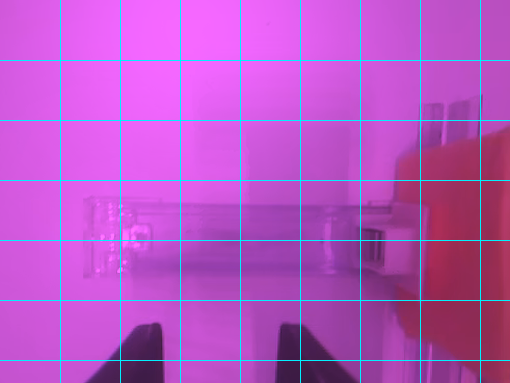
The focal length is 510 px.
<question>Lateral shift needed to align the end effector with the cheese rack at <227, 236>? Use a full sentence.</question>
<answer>The left/right displacement of the cheese rack at <227, 236> relative to the tool tip is 0.5 centimeters to the right.</answer>
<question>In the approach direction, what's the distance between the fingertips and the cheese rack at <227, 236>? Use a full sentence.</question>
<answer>Depth-wise, along the approach, the cheese rack at <227, 236> lies in front of the fingers by 13.6 centimeters.</answer>
